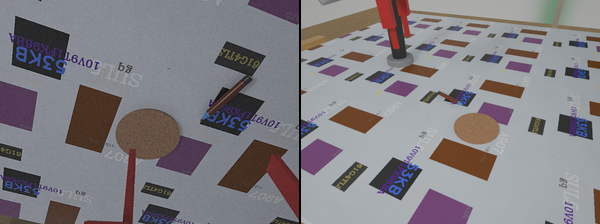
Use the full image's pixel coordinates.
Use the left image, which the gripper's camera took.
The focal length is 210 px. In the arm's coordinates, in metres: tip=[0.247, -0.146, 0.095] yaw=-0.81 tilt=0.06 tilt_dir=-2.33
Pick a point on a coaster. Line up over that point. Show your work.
Coaster: pixel (148, 133)
Where the gripper would land: (166, 44)
Gap right in the image ≈ -0.016 m
Gap up in the image ≈ -0.135 m
Image right, in the arm's axes = (cos(yaw), sin(yaw)) = (cos(-0.81), sin(-0.81)) = (0.689, -0.724)
Image up, in the arm's axes = (-sin(yaw), cos(yaw)) = (0.724, 0.689)
Move = gap right * image right + gap up * image up = -0.016 * (0.689, -0.724) + (-0.135) * (0.724, 0.689) = (-0.109, -0.081) m
New position = tip + move = (0.247, -0.146) + (-0.109, -0.081) = (0.138, -0.227) m
Distance to move = sqrt((-0.109)^2 + (-0.081)^2) = 0.136 m
Lined up already (within 0.02 m)? 0.136 >= 0.02, so no
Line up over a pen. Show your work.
Pen: pixel (227, 96)
Where the gripper would land: (166, 44)
Gap right in the image ≈ 0.084 m
Gap up in the image ≈ -0.064 m
Image right, in the arm's axes = (cos(yaw), sin(yaw)) = (cos(-0.81), sin(-0.81)) = (0.689, -0.724)
Image up, in the arm's axes = (-sin(yaw), cos(yaw)) = (0.724, 0.689)
Move = gap right * image right + gap up * image up = 0.084 * (0.689, -0.724) + (-0.064) * (0.724, 0.689) = (0.012, -0.105) m
New position = tip + move = (0.247, -0.146) + (0.012, -0.105) = (0.259, -0.251) m
Distance to move = sqrt(0.012^2 + (-0.105)^2) = 0.106 m
Lined up already (within 0.02 m)? 0.106 >= 0.02, so no
